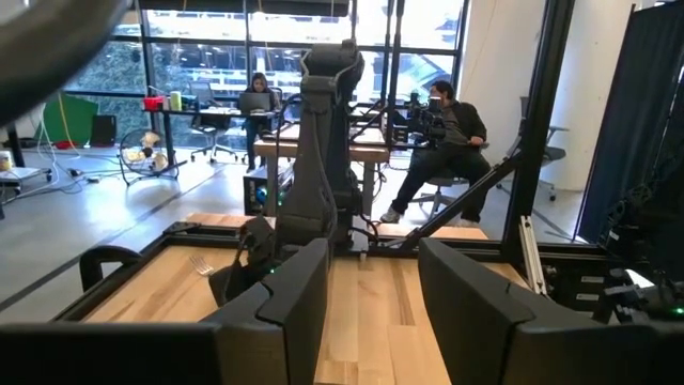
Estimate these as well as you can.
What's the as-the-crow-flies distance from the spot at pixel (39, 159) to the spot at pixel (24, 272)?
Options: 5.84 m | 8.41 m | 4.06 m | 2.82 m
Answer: 2.82 m
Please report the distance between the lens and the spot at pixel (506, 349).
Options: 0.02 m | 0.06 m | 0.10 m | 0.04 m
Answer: 0.06 m
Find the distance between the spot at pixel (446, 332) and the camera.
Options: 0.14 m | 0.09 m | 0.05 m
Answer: 0.09 m
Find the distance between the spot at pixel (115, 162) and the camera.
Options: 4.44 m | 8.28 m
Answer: 4.44 m
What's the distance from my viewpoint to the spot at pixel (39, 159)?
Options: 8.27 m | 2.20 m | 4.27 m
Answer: 4.27 m
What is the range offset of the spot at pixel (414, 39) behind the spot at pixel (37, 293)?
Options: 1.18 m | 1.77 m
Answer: 1.77 m
